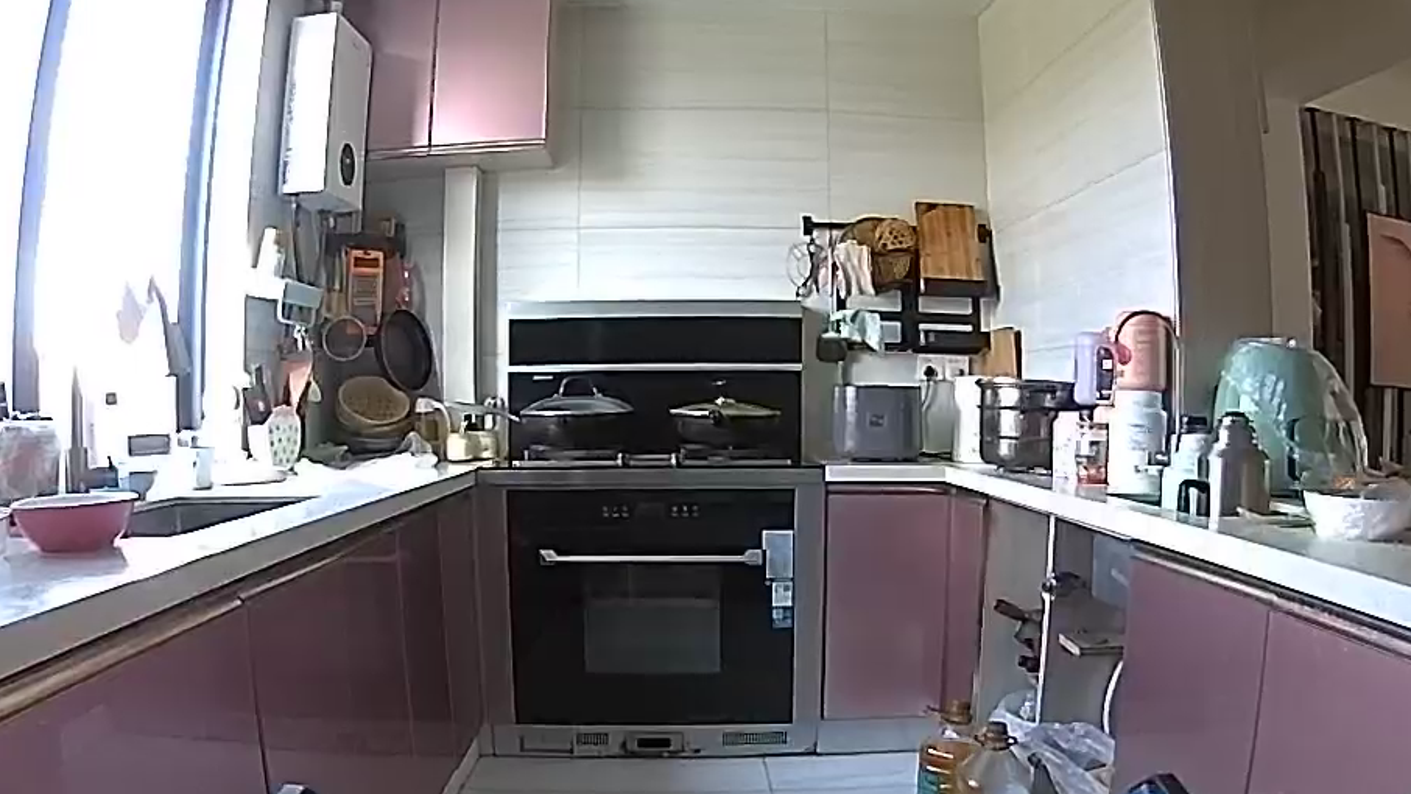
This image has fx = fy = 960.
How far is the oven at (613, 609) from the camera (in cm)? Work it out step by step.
Physical size ≈ 84.8 cm
Edges: (496, 609), (819, 611)
Size in pixels = √((819 - 496)² + (611 - 609)²) = 323 px
Distance from the camera = focal length · physical size / size in pixels = 960 · 84.8 / 323 = 252.0 cm
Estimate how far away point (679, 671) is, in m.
2.529
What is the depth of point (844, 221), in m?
2.963
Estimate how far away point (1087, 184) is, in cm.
220.3
